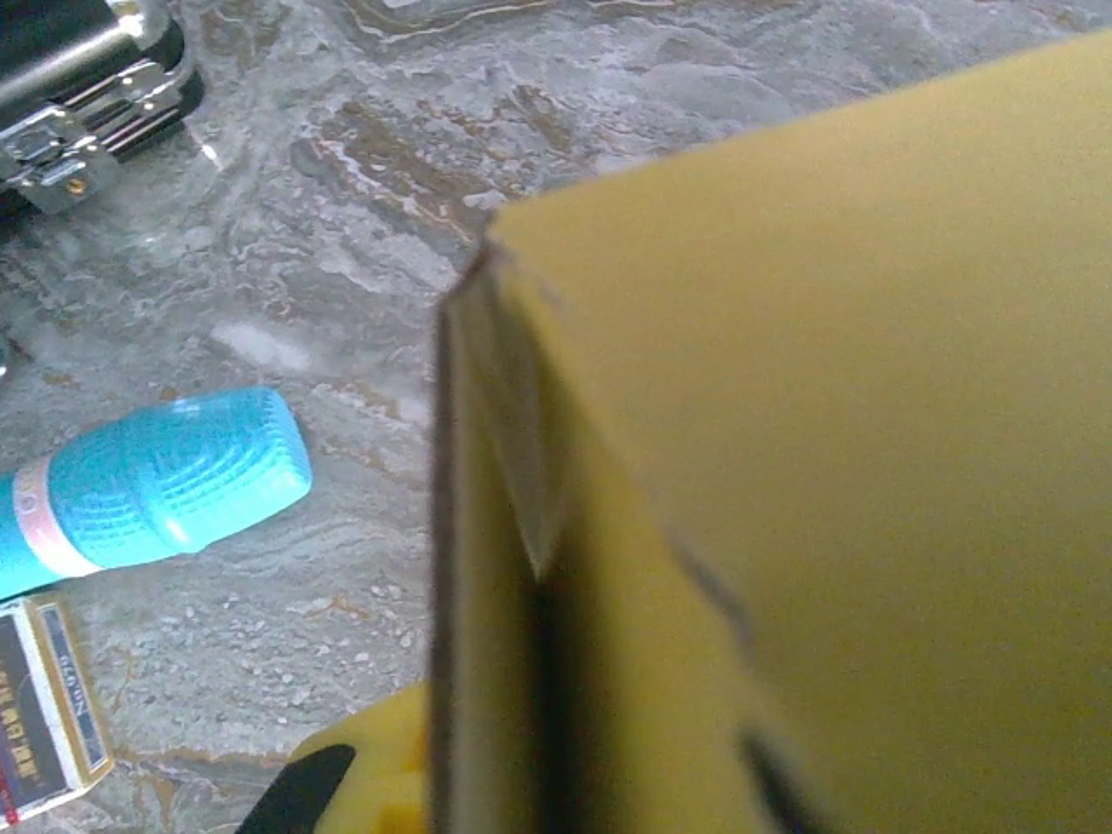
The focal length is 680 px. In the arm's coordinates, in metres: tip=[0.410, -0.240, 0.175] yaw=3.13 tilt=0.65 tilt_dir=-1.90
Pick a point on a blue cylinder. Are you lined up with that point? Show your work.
Blue cylinder: at (148, 485)
Spot straight below the gripper: (475, 587)
Error right in the image ≈ -0.092 m
Error up in the image ≈ 0.032 m
Image right, in the arm's axes = (cos(yaw), sin(yaw)) = (cos(3.13), sin(3.13)) = (-1.000, 0.012)
Image up, in the arm's axes = (-sin(yaw), cos(yaw)) = (-0.012, -1.000)
Move = error right × image right + error up × image up = -0.092 × (-1.000, 0.012) + 0.032 × (-0.012, -1.000) = (0.092, -0.033) m
New position = tip + move = (0.410, -0.240) + (0.092, -0.033) = (0.502, -0.273) m
Length of the move = √(0.092² + (-0.033)²) = 0.098 m
Lined up (within 0.02 m)? 0.098 ≥ 0.02, so no
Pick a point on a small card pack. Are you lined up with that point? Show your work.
Small card pack: at (42, 704)
Spot straight below the gripper: (475, 587)
Error right in the image ≈ -0.126 m
Error up in the image ≈ -0.029 m
Image right, in the arm's axes = (cos(yaw), sin(yaw)) = (cos(3.13), sin(3.13)) = (-1.000, 0.012)
Image up, in the arm's axes = (-sin(yaw), cos(yaw)) = (-0.012, -1.000)
Move = error right × image right + error up × image up = -0.126 × (-1.000, 0.012) + (-0.029) × (-0.012, -1.000) = (0.126, 0.027) m
New position = tip + move = (0.410, -0.240) + (0.126, 0.027) = (0.536, -0.213) m
Length of the move = √(0.126² + 0.027²) = 0.129 m
Lined up (within 0.02 m)? 0.129 ≥ 0.02, so no
